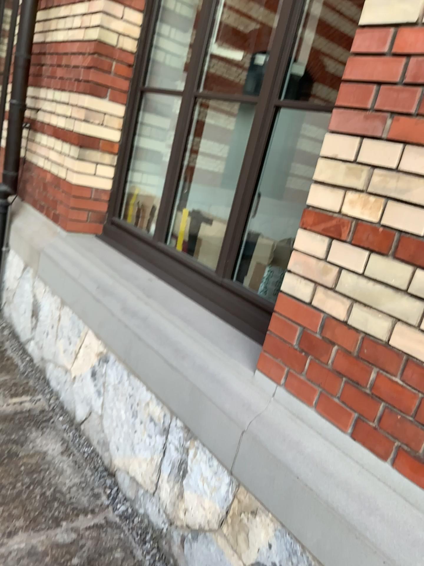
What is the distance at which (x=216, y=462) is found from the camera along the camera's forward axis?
158 cm

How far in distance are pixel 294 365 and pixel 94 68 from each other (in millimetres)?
2100

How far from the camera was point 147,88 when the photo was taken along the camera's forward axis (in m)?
2.70

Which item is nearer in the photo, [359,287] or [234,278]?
[359,287]

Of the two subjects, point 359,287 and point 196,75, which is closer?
point 359,287

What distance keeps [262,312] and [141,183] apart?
150cm

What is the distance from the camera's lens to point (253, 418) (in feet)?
4.86

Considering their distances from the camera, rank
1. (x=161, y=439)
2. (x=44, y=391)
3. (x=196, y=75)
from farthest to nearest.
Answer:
(x=44, y=391)
(x=196, y=75)
(x=161, y=439)

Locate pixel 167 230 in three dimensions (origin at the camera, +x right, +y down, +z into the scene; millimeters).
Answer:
(-236, -255, 2564)

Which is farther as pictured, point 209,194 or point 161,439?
point 209,194

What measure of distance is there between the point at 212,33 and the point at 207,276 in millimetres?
1272

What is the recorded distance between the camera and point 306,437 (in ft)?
4.49

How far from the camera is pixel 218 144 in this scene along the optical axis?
2930 mm

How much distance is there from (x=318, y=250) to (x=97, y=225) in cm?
176

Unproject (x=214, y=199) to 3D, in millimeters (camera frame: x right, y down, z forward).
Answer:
(18, -485, 2945)

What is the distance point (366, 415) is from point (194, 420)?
0.64m

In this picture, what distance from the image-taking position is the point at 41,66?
9.96ft

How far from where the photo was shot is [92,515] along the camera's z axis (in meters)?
1.89

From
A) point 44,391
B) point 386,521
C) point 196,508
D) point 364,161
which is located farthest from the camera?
point 44,391

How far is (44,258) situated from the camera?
2.83 m

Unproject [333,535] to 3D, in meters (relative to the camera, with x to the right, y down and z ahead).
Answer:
(0.31, 0.66, 1.21)

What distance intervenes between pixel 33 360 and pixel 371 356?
222cm

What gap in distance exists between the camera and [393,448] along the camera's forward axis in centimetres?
120
